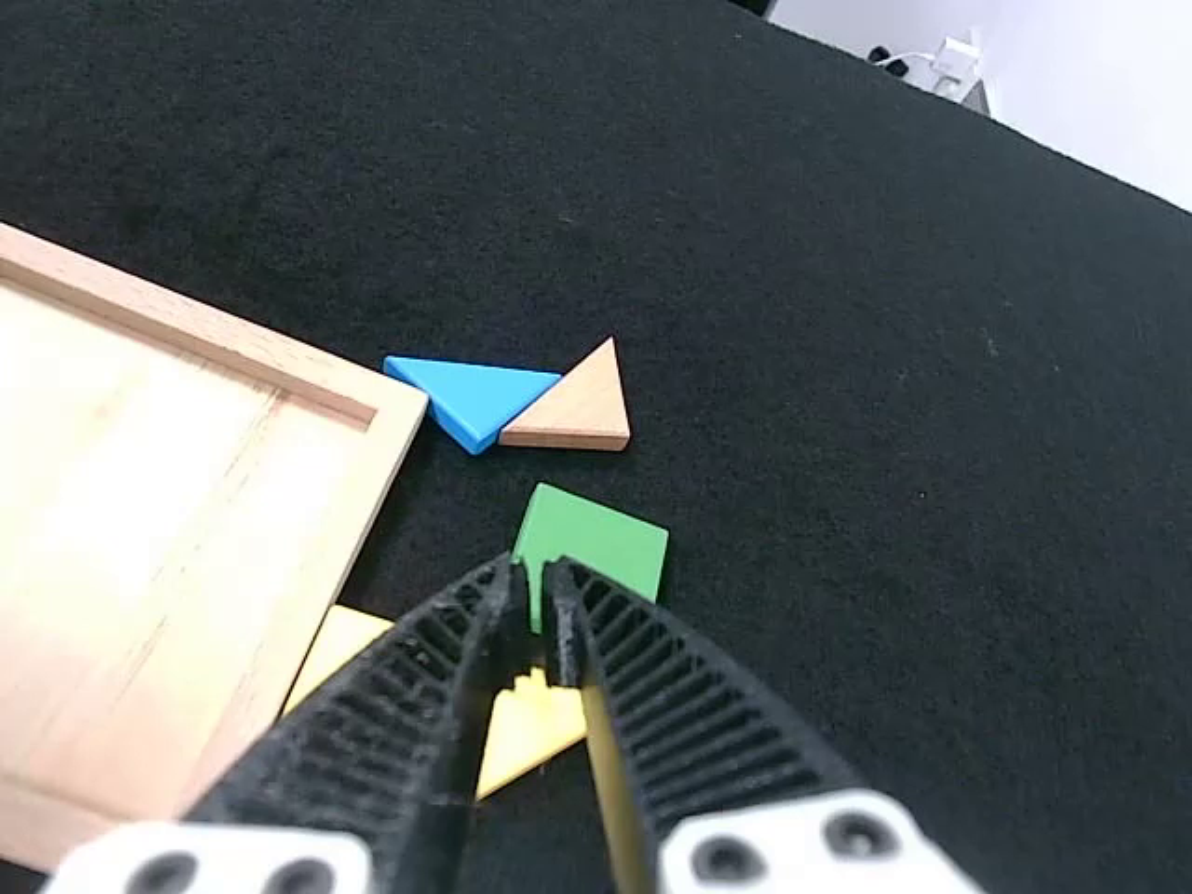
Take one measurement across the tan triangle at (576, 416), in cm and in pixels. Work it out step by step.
Physical span ≈ 2.2 cm
Edge pixels: (552, 388), (607, 451)
Apparent span = √((607 - 552)² + (451 - 388)²) = 84 px
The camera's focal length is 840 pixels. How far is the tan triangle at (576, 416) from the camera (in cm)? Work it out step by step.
Depth = focal length × physical span / apparent span = 840 × 2.2 / 84 = 22.0 cm
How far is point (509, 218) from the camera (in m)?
0.253
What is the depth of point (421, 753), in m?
0.092
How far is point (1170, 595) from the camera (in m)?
0.253
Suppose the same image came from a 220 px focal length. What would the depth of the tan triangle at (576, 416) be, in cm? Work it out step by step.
Depth = focal length × physical span / apparent span = 220 × 2.2 / 84 = 5.8 cm
